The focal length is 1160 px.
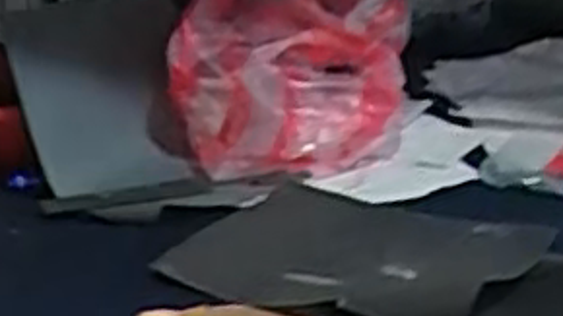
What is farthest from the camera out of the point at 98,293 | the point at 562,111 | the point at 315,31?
the point at 562,111

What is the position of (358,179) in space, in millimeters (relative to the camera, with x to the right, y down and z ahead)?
(78, 22, 1177)

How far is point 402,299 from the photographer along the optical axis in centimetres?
92.2

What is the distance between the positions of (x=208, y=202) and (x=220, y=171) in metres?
0.057

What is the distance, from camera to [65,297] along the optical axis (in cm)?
94.9

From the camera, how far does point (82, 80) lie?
3.992ft

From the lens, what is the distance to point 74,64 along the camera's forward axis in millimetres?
1203

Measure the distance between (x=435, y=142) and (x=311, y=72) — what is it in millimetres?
161

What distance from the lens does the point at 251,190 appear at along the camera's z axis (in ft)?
3.714

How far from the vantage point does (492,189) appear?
3.792 ft

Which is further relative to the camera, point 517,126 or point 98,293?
point 517,126

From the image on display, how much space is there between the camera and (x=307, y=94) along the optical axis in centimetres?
114.7

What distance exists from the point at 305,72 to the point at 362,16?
0.415ft

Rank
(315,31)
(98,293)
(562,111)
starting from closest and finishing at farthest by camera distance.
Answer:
(98,293) < (315,31) < (562,111)

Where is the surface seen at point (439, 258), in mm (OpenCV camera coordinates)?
(136, 87, 994)

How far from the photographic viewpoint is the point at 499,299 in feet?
3.003

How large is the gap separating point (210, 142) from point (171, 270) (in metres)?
0.228

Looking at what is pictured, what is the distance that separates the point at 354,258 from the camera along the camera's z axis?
3.244ft

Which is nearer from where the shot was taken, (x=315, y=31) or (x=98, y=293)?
(x=98, y=293)

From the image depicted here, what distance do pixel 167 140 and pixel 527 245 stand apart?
1.431 feet

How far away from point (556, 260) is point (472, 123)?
14.38 inches

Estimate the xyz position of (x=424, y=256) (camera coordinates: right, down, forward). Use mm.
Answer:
(124, 86, 1006)
